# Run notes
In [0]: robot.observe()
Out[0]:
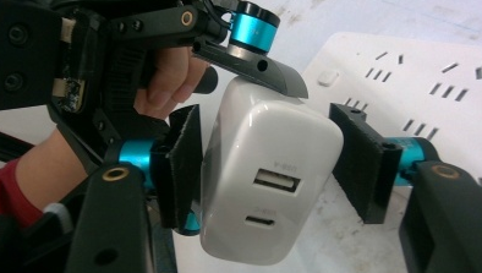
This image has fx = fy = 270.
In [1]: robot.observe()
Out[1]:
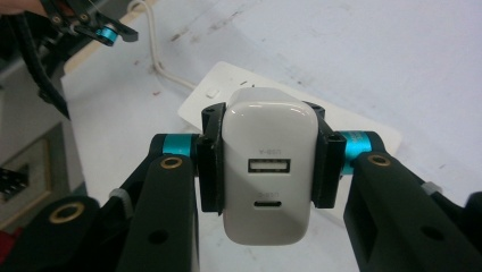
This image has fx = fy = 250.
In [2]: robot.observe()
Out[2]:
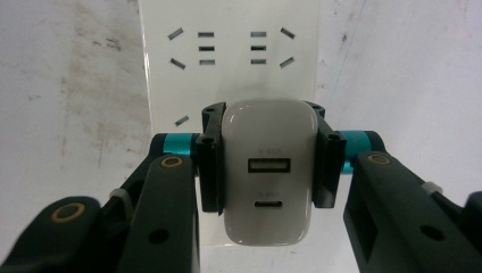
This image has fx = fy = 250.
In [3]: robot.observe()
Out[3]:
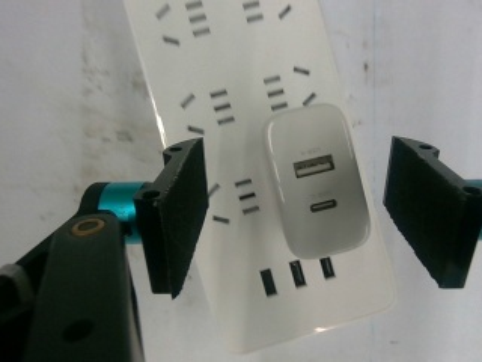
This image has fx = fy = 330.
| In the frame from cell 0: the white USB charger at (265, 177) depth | 0.072 m. |
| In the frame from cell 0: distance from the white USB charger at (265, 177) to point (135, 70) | 0.104 m. |
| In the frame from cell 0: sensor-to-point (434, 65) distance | 0.152 m. |
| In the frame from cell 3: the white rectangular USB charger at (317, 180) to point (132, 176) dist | 0.100 m. |
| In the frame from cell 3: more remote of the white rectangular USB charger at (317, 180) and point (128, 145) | Point (128, 145). |
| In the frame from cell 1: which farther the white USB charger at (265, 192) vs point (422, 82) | Point (422, 82). |
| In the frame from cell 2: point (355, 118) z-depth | 0.164 m. |
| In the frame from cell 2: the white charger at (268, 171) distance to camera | 0.090 m. |
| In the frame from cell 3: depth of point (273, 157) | 0.146 m. |
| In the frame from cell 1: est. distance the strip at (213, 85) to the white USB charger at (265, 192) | 0.216 m. |
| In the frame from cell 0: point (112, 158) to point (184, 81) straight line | 0.098 m. |
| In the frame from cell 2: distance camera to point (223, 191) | 0.093 m. |
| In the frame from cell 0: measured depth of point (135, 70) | 0.142 m. |
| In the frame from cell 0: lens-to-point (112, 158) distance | 0.079 m. |
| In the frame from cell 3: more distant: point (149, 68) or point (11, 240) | Point (11, 240). |
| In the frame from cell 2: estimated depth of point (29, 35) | 0.140 m. |
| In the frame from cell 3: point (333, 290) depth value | 0.148 m. |
